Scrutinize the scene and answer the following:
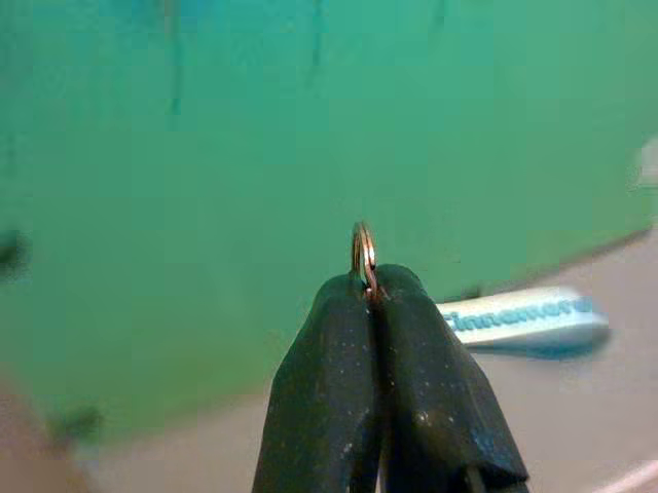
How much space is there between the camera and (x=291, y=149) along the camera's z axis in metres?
0.282

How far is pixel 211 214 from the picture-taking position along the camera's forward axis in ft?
0.918

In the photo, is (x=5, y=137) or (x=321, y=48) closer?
(x=5, y=137)

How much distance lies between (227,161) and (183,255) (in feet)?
0.231

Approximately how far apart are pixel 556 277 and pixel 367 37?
0.321 metres

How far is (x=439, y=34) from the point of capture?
287mm

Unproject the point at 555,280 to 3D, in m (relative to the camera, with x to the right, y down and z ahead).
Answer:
(0.235, 0.037, 0.442)

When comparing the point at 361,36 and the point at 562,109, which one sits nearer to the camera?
the point at 361,36

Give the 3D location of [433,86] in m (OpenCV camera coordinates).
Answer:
(0.072, -0.115, 0.302)

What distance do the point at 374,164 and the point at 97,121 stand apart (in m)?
0.180

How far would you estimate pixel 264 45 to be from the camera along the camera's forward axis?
0.820 feet

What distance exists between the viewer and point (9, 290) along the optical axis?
0.253 metres

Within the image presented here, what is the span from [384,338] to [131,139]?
0.757 feet

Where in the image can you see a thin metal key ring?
[362, 250]

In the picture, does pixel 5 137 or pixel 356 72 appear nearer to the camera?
pixel 5 137

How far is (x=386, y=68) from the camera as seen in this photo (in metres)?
0.283

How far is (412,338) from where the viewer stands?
65 mm

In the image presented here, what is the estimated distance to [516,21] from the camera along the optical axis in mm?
305
